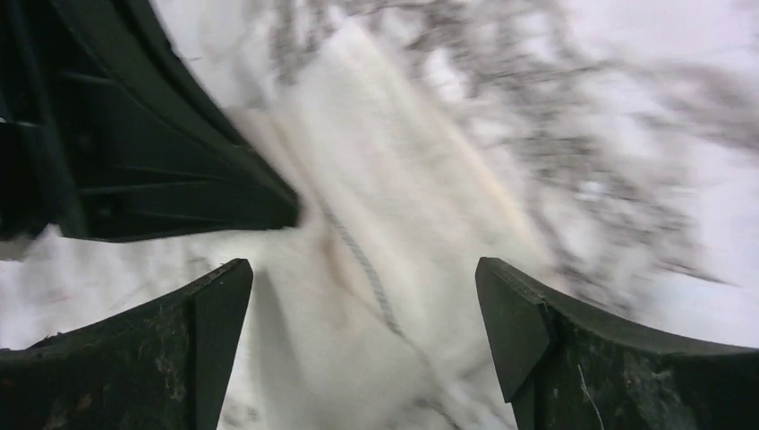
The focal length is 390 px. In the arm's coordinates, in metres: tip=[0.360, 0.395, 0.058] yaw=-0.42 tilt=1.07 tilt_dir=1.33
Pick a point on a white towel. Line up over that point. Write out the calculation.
White towel: pixel (403, 197)
Spot straight below the gripper: (388, 267)
Error right in the picture: about 0.008 m
Error up in the picture: about 0.032 m
Picture right, in the arm's axes = (cos(yaw), sin(yaw)) = (cos(-0.42), sin(-0.42)) = (0.913, -0.408)
Picture up, in the arm's axes = (-sin(yaw), cos(yaw)) = (0.408, 0.913)
Move = error right * picture right + error up * picture up = 0.008 * (0.913, -0.408) + 0.032 * (0.408, 0.913) = (0.020, 0.026) m
Target = tip + move = (0.360, 0.395) + (0.020, 0.026) = (0.380, 0.421) m
Distance to move = sqrt(0.020^2 + 0.026^2) = 0.033 m
Lined up before the move (within 0.02 m)? 0.033 >= 0.02, so no
